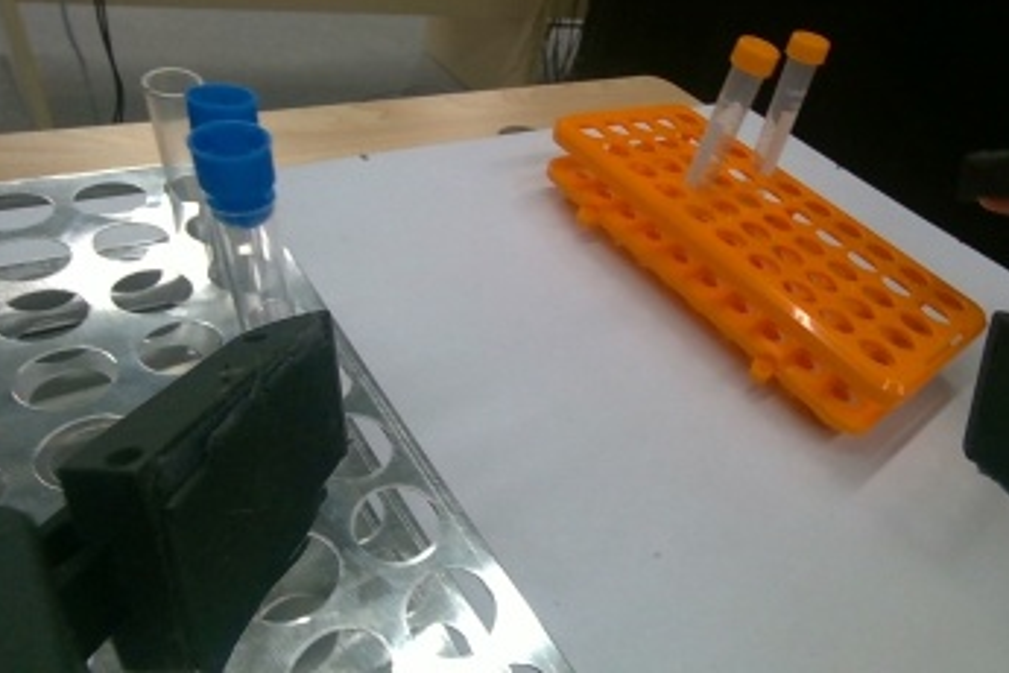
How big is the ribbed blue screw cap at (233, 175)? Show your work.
Actual size ≈ 2.4 cm
Edge pixels: (227, 120), (239, 228)
Apparent size = √((239 − 227)² + (228 − 120)²) = 109 px
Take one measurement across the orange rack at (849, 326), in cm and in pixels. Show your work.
Actual size ≈ 23.8 cm
Edge pixels: (557, 129), (926, 382)
Apparent size = √((926 − 557)² + (382 − 129)²) = 447 px
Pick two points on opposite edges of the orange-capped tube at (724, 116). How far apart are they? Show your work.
Actual size ≈ 8.0 cm
Edge pixels: (690, 185), (762, 41)
Apparent size = √((762 − 690)² + (185 − 41)²) = 161 px
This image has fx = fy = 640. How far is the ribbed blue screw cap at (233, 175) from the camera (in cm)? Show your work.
Distance from the camera = focal length × actual size ÷ apparent size = 640 × 2.4 ÷ 109 = 14.1 cm
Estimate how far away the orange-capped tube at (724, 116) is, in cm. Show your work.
Distance from the camera = focal length × actual size ÷ apparent size = 640 × 8.0 ÷ 161 = 31.8 cm
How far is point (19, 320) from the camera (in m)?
0.152
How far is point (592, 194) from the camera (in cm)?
37.9
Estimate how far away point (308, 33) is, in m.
2.074
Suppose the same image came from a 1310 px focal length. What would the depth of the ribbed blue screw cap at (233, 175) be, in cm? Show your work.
Distance from the camera = focal length × actual size ÷ apparent size = 1310 × 2.4 ÷ 109 = 28.8 cm
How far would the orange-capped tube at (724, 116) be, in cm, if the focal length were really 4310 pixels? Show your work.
Distance from the camera = focal length × actual size ÷ apparent size = 4310 × 8.0 ÷ 161 = 214.2 cm
